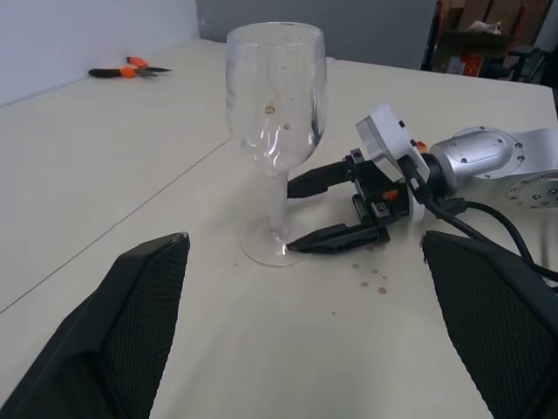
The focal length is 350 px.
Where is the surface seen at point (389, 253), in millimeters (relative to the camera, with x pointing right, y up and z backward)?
(97, -37, -301)

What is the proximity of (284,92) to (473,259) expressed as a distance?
0.531 ft

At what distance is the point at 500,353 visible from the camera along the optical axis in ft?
0.229

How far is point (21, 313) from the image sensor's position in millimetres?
254

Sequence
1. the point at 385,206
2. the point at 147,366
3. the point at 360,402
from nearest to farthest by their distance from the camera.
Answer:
the point at 147,366 < the point at 360,402 < the point at 385,206

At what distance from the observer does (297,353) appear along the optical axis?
232mm

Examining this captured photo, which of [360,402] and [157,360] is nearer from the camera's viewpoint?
[157,360]

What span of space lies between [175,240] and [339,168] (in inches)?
10.03

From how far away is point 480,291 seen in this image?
76 millimetres

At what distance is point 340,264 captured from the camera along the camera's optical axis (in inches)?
11.46

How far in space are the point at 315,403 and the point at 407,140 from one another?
0.631 ft

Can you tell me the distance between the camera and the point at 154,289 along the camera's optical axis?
0.077 metres

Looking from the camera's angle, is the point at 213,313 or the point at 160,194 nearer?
the point at 213,313

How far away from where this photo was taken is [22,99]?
55.5cm

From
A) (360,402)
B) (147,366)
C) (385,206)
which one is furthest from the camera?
(385,206)

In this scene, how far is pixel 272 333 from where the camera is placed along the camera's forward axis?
0.799ft

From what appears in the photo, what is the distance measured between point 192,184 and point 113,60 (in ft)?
1.555

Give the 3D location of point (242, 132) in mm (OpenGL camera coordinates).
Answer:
(-24, 53, -229)

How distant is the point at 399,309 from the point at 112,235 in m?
0.259

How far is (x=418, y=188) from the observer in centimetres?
25.2

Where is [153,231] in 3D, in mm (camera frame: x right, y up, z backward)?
(-117, -19, -320)

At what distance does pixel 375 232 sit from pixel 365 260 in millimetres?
26

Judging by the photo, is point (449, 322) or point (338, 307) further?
point (338, 307)
